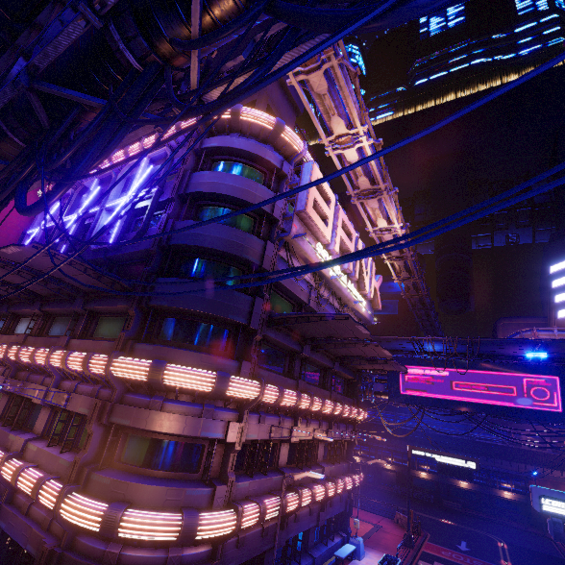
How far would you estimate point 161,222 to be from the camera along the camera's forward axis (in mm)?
15190

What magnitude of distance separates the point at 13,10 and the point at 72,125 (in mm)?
6437

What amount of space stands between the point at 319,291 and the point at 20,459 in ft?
54.1

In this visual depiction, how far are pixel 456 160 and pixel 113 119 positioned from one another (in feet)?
282

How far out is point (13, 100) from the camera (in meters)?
7.85

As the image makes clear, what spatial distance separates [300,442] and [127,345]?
11603 mm

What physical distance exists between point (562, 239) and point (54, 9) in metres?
64.0

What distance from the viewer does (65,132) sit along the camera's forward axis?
24.6 feet

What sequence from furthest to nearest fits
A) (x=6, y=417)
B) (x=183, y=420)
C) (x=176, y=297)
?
(x=6, y=417)
(x=176, y=297)
(x=183, y=420)

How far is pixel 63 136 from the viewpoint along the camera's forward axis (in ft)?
24.3

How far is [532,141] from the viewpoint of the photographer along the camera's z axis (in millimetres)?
67521

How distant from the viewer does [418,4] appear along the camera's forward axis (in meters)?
2.64

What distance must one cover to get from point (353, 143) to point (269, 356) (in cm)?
1340

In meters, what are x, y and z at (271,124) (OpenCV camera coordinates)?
(-0.59, -8.53, 16.76)

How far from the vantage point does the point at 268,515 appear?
42.6ft

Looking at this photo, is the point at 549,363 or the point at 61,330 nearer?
the point at 61,330

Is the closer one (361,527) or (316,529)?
(316,529)

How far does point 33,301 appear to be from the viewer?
19.5 meters

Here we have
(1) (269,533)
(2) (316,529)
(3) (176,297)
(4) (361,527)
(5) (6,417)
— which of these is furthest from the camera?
(4) (361,527)

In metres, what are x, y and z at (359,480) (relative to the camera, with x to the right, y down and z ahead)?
(5.68, 14.57, 22.25)

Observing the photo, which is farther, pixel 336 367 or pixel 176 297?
pixel 336 367

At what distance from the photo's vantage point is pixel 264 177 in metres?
17.3

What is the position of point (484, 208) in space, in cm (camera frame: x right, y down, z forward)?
(5012, -1842, 7571)
